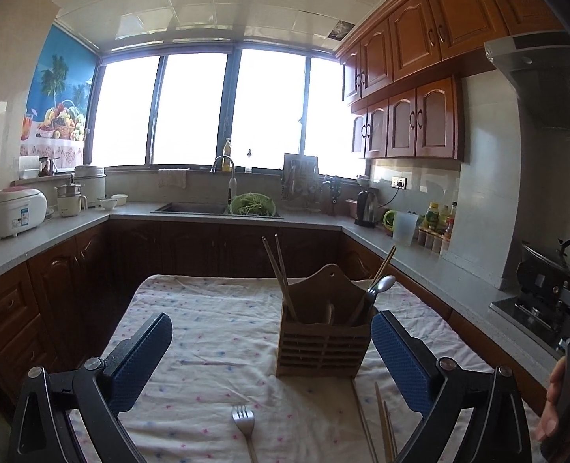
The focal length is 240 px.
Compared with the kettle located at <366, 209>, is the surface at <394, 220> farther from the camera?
no

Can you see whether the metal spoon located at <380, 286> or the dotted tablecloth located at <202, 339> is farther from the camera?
I think the dotted tablecloth.

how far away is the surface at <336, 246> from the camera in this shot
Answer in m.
Approximately 1.49m.

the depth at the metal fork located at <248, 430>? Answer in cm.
Depth: 23cm.

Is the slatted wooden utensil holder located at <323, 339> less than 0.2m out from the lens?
no

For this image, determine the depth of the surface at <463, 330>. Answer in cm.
Maybe 51cm.

